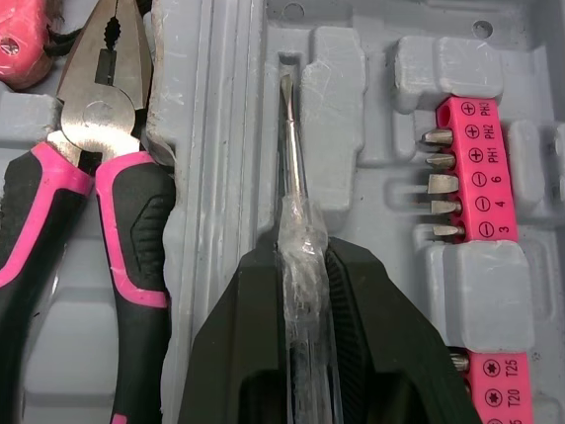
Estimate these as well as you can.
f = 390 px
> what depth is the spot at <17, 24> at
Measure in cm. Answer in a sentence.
The spot at <17, 24> lies at roughly 11.6 centimeters from the camera.
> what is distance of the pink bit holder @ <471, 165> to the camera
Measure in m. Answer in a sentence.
The pink bit holder @ <471, 165> is at a depth of 0.120 meters.
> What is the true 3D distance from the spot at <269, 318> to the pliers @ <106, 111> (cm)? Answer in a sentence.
The direct distance between the spot at <269, 318> and the pliers @ <106, 111> works out to 8.3 centimeters.
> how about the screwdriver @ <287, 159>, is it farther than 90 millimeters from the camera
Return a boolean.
true
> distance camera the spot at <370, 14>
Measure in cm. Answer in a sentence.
The range from the camera to the spot at <370, 14> is 14.3 centimeters.
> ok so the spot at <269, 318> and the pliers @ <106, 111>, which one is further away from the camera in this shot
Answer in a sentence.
Comparing the spot at <269, 318> with the pliers @ <106, 111>, the object at greater depth is the pliers @ <106, 111>.
